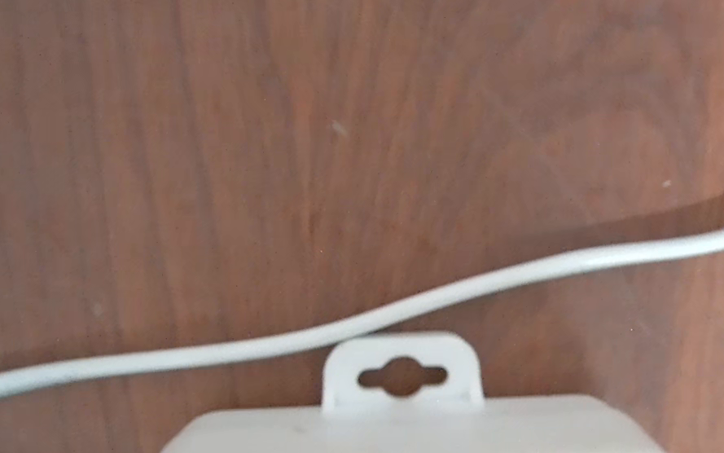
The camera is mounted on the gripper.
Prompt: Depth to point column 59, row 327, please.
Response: 96 millimetres

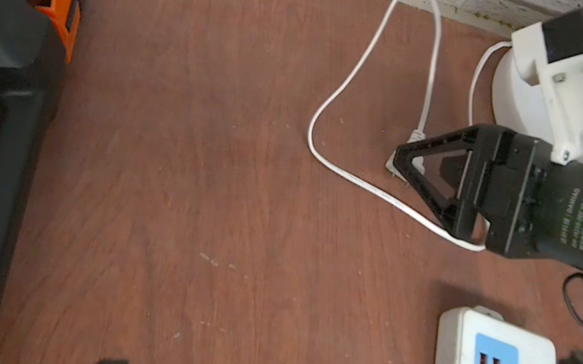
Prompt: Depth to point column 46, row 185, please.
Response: 288 millimetres

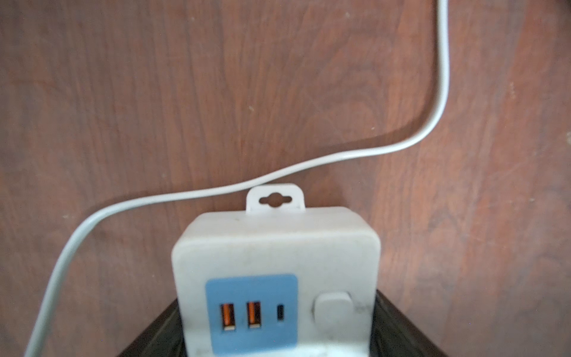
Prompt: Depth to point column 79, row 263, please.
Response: 98 millimetres

